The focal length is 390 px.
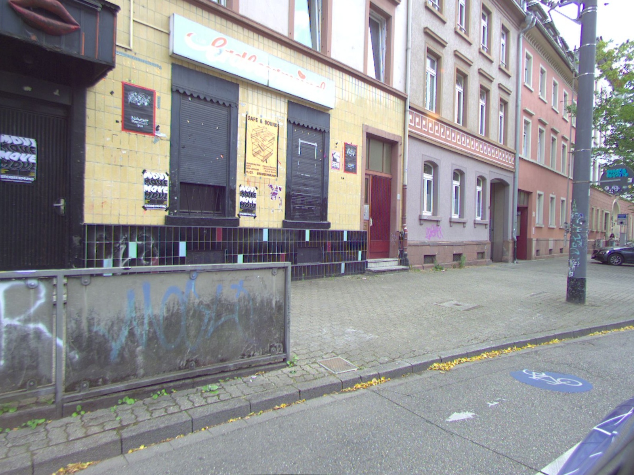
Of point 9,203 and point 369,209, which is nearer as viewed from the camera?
point 9,203

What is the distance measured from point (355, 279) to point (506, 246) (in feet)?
41.6

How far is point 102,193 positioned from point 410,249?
9121 mm

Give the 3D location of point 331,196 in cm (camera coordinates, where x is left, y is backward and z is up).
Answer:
(-35, -973, 97)

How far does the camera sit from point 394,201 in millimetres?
11970

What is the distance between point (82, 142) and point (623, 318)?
30.9 ft

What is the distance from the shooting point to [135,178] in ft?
20.3

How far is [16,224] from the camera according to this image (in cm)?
517

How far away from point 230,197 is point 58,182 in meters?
2.89

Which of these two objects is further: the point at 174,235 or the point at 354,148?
the point at 354,148

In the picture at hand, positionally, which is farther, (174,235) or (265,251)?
(265,251)

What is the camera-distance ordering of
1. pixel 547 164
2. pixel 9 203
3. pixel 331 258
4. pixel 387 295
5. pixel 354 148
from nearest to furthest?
pixel 9 203
pixel 387 295
pixel 331 258
pixel 354 148
pixel 547 164

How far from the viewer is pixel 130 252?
238 inches

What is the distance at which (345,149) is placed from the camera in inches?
393

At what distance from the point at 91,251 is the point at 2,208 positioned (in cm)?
123

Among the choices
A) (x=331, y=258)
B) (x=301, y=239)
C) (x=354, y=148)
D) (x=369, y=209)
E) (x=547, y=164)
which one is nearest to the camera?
(x=301, y=239)

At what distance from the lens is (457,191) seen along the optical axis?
15.2 m

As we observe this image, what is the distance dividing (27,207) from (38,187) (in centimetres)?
32

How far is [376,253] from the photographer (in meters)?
11.5

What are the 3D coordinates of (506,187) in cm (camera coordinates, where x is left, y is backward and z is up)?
(-896, -1931, 228)

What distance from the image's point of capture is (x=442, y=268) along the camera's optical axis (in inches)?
518

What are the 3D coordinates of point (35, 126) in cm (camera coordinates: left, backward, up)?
(400, -531, 152)

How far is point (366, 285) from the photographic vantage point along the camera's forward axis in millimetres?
8759
